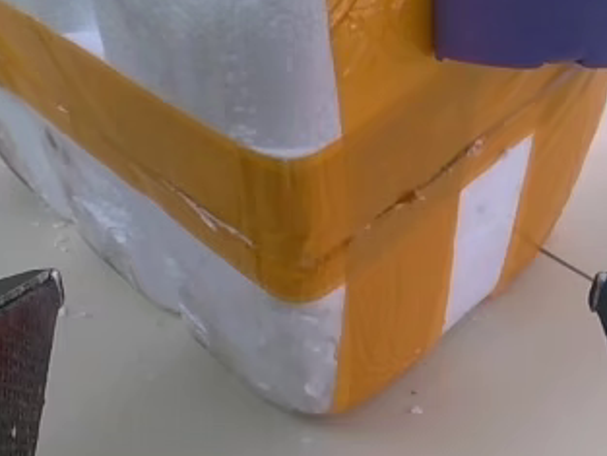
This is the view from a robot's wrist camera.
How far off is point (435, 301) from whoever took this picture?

25.6 cm

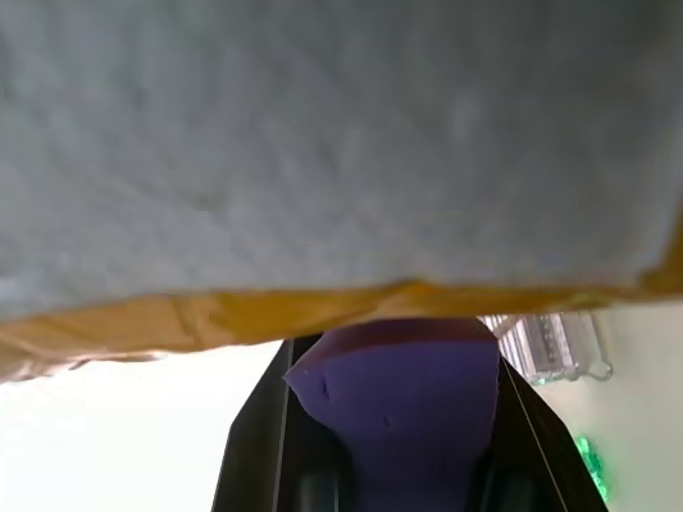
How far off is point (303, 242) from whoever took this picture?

5.6 cm

